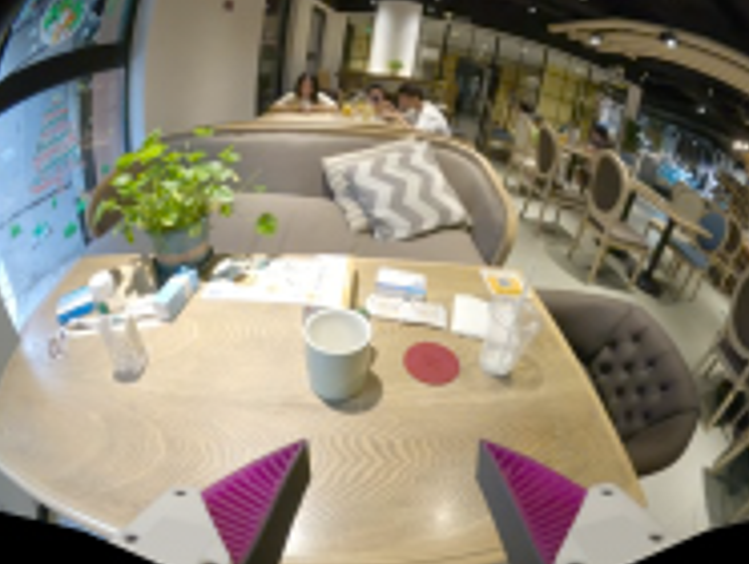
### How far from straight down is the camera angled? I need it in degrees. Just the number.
56

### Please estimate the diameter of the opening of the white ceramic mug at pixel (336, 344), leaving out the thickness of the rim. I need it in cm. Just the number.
7.6

